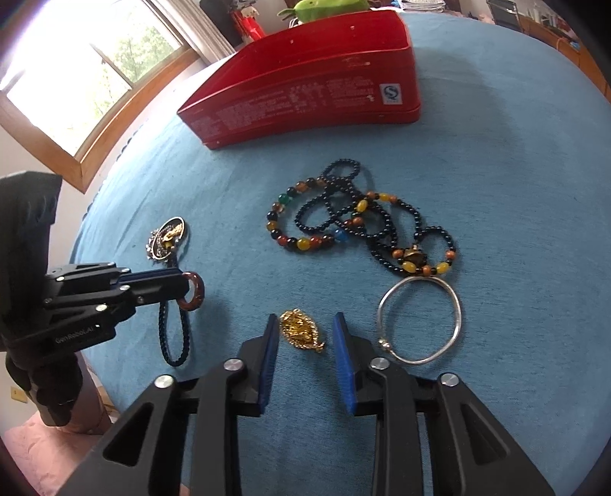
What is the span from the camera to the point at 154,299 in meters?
0.132

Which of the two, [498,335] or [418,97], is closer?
[498,335]

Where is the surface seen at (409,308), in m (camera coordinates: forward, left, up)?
(0.115, -0.056, -0.025)

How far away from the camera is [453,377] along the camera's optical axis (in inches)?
2.44

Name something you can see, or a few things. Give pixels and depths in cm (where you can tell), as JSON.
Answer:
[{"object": "red tin", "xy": [306, 95], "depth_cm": 15.9}, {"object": "silver bangle", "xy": [420, 321]}, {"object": "gold filigree pendant", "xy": [300, 330], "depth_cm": 12.9}]

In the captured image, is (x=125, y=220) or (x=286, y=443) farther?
(x=125, y=220)

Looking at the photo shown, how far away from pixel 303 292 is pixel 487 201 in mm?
134

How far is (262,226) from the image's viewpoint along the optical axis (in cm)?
17.2

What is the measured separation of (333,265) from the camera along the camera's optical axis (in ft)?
0.462

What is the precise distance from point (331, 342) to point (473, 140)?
0.182 metres

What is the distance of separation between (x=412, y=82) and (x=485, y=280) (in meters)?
0.146

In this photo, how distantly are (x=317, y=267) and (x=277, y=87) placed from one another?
0.151 meters

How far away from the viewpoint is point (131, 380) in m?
0.172

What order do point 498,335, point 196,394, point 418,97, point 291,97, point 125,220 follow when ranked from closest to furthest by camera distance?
point 196,394
point 498,335
point 418,97
point 291,97
point 125,220

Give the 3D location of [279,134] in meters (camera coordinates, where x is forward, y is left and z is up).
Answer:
(0.211, 0.026, 0.127)

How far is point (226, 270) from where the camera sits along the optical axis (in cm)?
17.0

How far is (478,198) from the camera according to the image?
0.384ft

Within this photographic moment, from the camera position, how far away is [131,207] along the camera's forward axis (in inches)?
11.90
